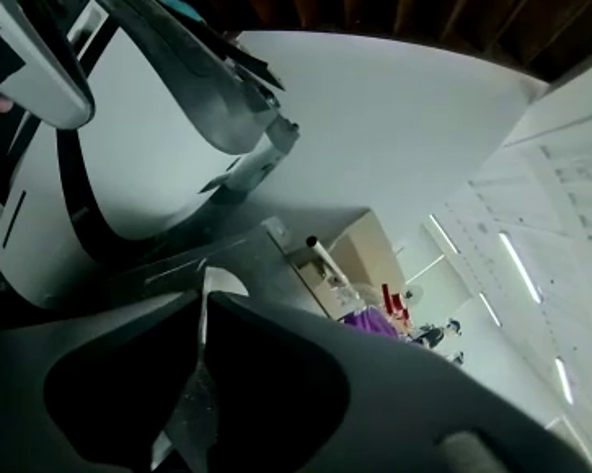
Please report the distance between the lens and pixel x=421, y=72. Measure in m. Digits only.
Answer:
1.267
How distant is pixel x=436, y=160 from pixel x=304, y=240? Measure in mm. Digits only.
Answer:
923
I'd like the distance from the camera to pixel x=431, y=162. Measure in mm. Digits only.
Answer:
1423
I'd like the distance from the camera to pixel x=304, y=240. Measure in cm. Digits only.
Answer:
165.2
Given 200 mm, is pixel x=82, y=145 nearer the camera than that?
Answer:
No.
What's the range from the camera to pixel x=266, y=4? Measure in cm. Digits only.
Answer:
110.9
